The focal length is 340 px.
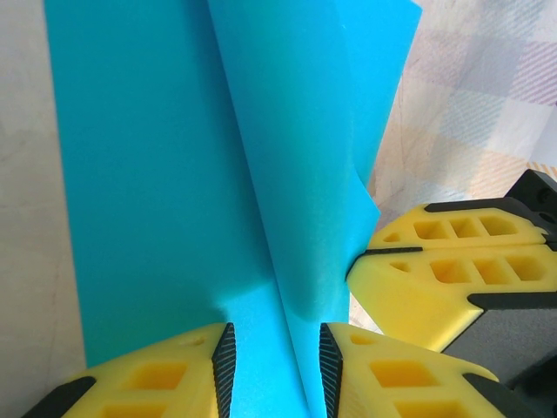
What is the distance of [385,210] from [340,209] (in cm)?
6.3

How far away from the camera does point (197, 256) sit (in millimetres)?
76

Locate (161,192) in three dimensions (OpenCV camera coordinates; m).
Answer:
(-0.021, -0.003, 0.063)

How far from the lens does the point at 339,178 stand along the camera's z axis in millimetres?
89

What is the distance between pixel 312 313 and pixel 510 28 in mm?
187

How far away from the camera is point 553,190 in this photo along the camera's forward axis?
137 mm

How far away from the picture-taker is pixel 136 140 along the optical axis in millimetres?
55

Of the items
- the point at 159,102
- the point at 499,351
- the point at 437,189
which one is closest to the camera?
the point at 159,102

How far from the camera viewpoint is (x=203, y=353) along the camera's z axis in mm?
70

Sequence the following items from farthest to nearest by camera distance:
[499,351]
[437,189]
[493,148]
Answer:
1. [493,148]
2. [437,189]
3. [499,351]

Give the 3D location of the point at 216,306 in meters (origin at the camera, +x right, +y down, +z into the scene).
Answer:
(-0.015, 0.025, 0.087)

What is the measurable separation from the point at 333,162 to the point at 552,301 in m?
0.074

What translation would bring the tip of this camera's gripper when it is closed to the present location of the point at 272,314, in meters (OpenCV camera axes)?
(-0.001, -0.002, 0.015)

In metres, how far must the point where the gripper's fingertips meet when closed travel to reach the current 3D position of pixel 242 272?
0.021

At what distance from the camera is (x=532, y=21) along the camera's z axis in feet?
0.675

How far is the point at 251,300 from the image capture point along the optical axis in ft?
0.318

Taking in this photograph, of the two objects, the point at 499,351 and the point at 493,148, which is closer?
the point at 499,351

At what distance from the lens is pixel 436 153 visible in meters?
0.171

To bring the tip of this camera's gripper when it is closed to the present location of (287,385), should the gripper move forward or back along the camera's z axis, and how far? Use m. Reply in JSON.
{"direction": "forward", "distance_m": 0.045}

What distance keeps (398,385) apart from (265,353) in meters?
0.055

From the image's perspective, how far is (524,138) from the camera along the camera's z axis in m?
0.385

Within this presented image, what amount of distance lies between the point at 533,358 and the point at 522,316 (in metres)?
0.023

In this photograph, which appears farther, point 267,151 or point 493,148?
point 493,148

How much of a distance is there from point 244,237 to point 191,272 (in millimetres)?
15

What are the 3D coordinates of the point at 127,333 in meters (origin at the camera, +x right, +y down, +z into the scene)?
(-0.030, 0.025, 0.070)

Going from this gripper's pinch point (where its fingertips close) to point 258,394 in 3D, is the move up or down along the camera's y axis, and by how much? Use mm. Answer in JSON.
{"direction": "down", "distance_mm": 31}

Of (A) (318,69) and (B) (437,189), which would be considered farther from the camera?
(B) (437,189)
